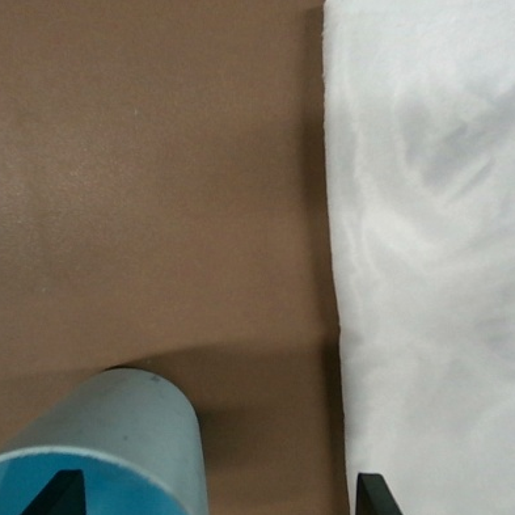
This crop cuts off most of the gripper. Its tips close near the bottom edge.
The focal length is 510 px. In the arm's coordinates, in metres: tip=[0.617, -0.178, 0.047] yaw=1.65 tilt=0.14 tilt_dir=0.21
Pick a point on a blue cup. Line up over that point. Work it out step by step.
Blue cup: at (97, 501)
Going straight down, the gripper lands at: (219, 509)
Gap right in the image ≈ -0.052 m
Gap up in the image ≈ -0.021 m
Image right, in the arm's axes = (cos(yaw), sin(yaw)) = (cos(1.65), sin(1.65)) = (-0.079, 0.997)
Image up, in the arm's axes = (-sin(yaw), cos(yaw)) = (-0.997, -0.079)
Move = gap right * image right + gap up * image up = -0.052 * (-0.079, 0.997) + (-0.021) * (-0.997, -0.079) = (0.025, -0.050) m
Goal = tip + move = (0.617, -0.178) + (0.025, -0.050) = (0.642, -0.228) m
Distance to move = sqrt(0.025^2 + (-0.050)^2) = 0.056 m
Lined up already (within 0.02 m)? 0.056 >= 0.02, so no
